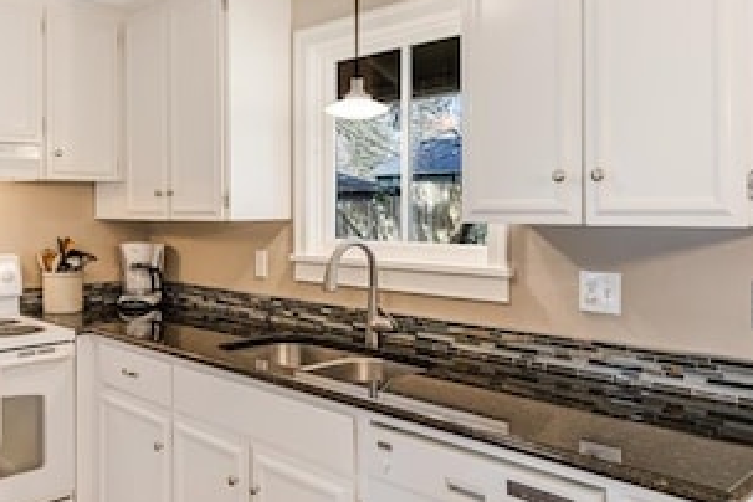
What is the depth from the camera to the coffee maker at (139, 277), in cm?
358.4
